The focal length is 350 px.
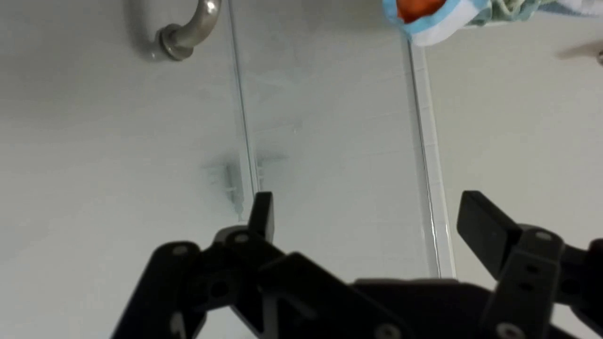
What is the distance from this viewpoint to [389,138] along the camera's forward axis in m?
1.011

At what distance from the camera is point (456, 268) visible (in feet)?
3.159

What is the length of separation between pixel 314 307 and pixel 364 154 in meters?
0.987

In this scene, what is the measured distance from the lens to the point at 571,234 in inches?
33.78

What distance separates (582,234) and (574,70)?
15.72 inches

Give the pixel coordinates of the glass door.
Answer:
[108,159]

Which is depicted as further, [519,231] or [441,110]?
[441,110]

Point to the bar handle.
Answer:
(194, 30)

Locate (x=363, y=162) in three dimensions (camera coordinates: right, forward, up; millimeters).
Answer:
(181, 1050, 24)

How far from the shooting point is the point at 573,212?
0.855 m

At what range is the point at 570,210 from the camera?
33.72 inches

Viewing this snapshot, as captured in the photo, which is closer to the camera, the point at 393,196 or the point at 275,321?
the point at 275,321

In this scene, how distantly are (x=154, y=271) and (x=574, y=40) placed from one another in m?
1.056

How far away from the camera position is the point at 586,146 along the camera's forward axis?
833 millimetres

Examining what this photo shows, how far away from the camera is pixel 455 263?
964 mm

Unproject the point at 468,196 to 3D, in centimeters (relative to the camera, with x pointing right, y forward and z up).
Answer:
(7.4, 15.4, -1.2)

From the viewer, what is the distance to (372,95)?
101.6cm

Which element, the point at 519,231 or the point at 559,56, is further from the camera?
the point at 559,56

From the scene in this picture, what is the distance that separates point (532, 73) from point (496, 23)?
0.390 meters
